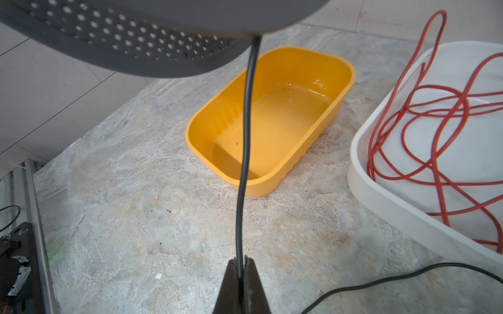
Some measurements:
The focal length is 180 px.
<question>Which side, left or right, should the arm veer to avoid clipping the white tray at pixel (420, 200)?</question>
<answer>left</answer>
<question>In standard image coordinates, is the x value of the white tray at pixel (420, 200) less than half the image width?</question>
<answer>no</answer>
